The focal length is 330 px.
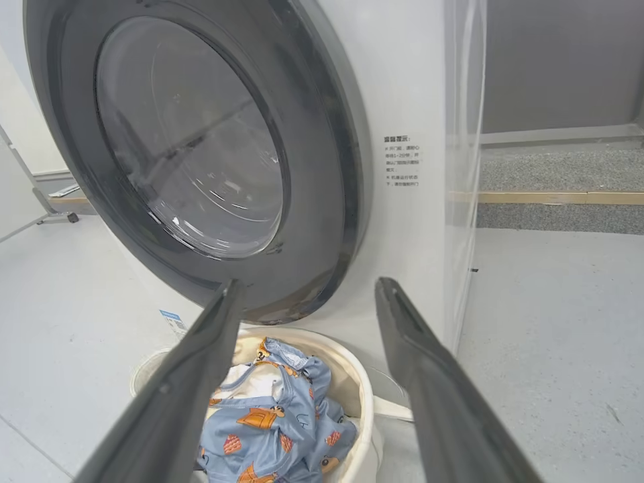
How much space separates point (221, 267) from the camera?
0.488 m

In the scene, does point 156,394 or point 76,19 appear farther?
point 76,19

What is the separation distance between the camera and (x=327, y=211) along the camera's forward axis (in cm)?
32.0

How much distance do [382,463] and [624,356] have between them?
0.472 meters

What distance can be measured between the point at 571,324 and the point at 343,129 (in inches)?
26.67

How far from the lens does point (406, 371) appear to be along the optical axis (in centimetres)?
8.3

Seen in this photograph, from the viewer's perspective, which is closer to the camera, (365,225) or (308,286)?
(365,225)

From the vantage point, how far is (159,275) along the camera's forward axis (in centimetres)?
54.4

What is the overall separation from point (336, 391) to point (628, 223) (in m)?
0.866

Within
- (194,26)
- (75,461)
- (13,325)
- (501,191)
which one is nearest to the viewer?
(194,26)

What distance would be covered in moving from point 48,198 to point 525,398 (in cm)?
252.9

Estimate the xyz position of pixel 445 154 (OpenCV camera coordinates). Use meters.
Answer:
(0.104, -0.074, 0.286)

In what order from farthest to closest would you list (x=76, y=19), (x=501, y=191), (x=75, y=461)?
(x=501, y=191) → (x=75, y=461) → (x=76, y=19)

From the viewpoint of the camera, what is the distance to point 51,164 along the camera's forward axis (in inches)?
73.43

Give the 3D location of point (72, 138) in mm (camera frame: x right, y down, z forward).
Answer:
(-365, -150, 458)

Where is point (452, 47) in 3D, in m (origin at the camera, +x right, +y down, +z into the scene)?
(0.101, -0.152, 0.259)

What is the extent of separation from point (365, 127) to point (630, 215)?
0.900 metres

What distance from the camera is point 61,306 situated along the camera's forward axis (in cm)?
112.2

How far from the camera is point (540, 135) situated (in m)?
1.037

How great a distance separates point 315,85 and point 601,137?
43.95 inches

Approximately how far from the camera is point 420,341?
0.081 m

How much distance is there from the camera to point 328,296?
381 mm

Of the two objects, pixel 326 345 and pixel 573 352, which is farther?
pixel 573 352
